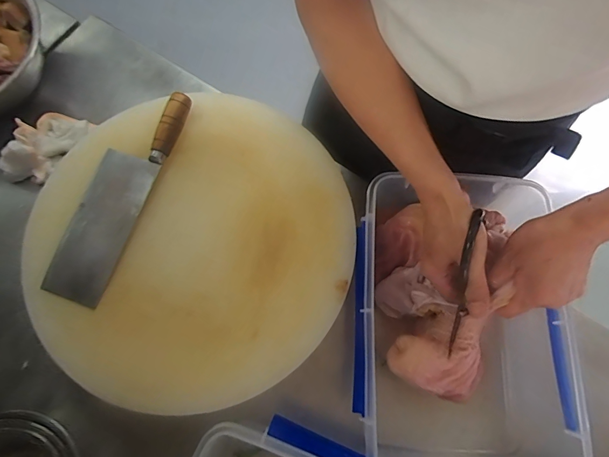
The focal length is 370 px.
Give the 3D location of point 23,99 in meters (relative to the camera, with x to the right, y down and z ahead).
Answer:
(-0.480, -0.219, 0.623)

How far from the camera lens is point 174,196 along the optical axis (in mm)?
497

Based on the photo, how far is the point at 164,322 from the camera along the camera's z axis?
18.03 inches

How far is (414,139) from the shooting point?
0.38m

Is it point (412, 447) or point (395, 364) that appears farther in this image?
point (412, 447)

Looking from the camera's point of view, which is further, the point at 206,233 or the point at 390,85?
the point at 206,233

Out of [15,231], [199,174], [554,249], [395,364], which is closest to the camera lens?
[554,249]

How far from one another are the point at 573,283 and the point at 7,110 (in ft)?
2.77

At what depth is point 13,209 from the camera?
0.58 m

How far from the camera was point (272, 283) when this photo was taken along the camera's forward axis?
0.47m

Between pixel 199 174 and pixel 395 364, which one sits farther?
pixel 199 174

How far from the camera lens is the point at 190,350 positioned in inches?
17.42

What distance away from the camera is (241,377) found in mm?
434

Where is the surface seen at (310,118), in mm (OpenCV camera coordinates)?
(9, -184, 610)

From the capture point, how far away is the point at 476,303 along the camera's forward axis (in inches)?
14.97

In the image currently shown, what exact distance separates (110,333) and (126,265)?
0.09m

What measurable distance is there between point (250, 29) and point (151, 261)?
1439 millimetres

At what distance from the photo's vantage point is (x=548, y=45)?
268 millimetres

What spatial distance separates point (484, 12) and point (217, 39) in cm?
156.2

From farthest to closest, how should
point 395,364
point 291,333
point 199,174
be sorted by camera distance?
1. point 199,174
2. point 291,333
3. point 395,364

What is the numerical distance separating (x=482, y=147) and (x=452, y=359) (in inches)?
9.61

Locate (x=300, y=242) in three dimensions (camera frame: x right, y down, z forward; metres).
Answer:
(-0.005, 0.019, 0.486)

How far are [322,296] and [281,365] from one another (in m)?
0.10
